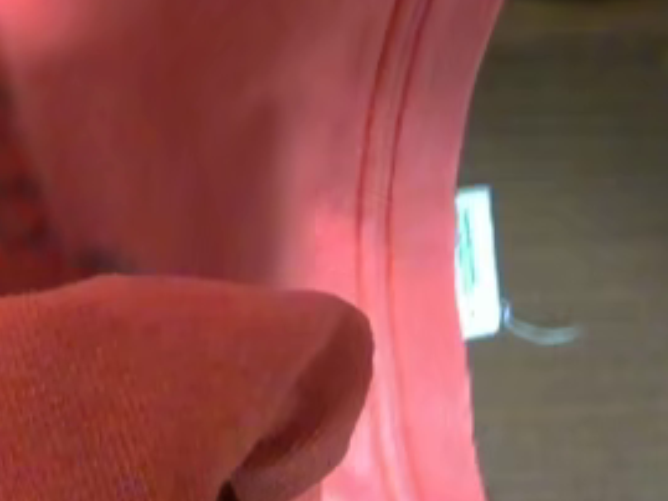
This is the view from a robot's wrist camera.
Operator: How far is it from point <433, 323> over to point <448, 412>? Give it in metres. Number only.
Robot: 0.021
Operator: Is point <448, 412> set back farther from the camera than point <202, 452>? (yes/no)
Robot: yes
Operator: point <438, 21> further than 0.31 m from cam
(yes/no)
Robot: no
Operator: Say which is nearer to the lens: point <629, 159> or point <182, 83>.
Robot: point <182, 83>
